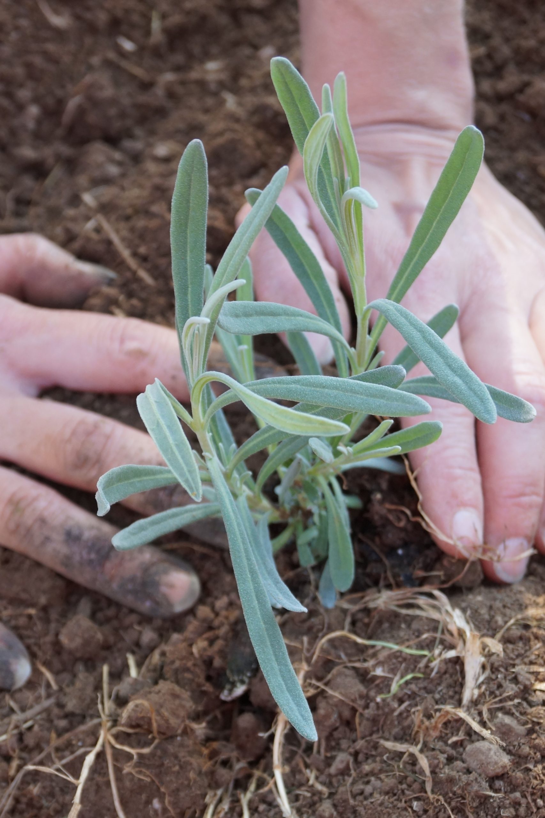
Operator: How long is the narrow elongated leaf near (262, 616) at its longest point?
(A) 16.3 cm
(B) 7.7 cm
Robot: B
Operator: Not the length, the width: how wide is the small pebble near (486, 759) in centimeters?
Robot: 0.9 cm
Operator: Depth to the narrow elongated leaf near (262, 616), please.
(A) 15.6 cm
(B) 26.1 cm
Robot: B
